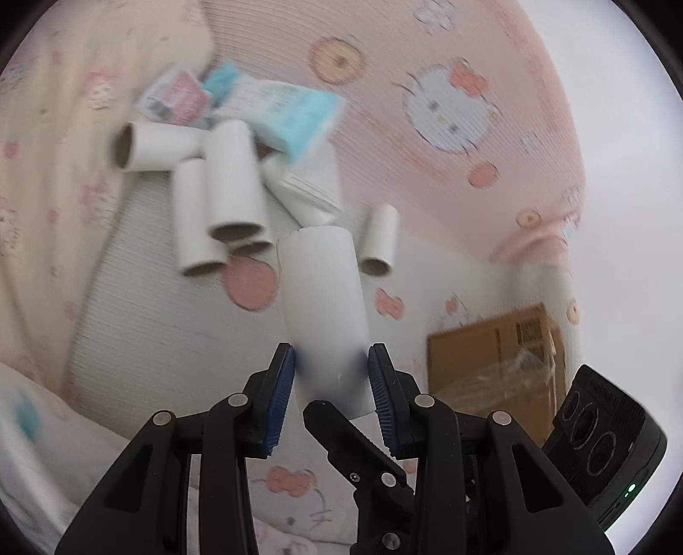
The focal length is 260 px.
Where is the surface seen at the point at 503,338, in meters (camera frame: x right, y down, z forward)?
(0.220, 0.075, 0.297)

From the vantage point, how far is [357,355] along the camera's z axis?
11.9cm

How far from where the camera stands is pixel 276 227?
282 mm

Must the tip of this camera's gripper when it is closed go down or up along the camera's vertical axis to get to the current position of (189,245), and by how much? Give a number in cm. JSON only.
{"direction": "up", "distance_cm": 6.4}

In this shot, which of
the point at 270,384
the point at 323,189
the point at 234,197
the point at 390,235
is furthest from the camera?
the point at 390,235

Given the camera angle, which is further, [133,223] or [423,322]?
[423,322]

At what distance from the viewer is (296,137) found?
0.22 m

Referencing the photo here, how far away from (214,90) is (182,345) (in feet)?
0.90

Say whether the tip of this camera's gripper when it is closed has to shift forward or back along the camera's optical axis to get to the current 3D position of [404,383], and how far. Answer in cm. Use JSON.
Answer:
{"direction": "back", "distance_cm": 4.0}

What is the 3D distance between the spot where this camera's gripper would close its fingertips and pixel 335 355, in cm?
1.5

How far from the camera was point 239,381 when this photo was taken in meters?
0.21

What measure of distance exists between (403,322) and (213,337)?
26.0 cm

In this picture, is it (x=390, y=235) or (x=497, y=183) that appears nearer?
(x=390, y=235)

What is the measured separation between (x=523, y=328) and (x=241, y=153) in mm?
372

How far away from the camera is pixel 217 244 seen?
19.5 centimetres

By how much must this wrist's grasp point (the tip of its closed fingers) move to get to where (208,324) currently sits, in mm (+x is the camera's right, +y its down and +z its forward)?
(-115, 2, 81)

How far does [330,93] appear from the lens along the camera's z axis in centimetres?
22.4

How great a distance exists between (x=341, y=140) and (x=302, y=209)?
0.15 metres

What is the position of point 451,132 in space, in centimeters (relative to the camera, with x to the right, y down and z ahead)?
(18.8, -24.9, 35.6)

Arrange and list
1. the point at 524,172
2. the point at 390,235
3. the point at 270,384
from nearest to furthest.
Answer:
1. the point at 270,384
2. the point at 390,235
3. the point at 524,172

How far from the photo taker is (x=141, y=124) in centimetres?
14.6

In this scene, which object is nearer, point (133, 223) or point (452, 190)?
point (133, 223)

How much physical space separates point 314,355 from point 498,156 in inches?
19.94

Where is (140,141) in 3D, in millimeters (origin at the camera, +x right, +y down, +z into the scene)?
(-164, -116, 147)

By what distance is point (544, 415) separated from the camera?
221 millimetres

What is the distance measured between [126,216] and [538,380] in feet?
1.59

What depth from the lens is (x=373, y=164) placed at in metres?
0.39
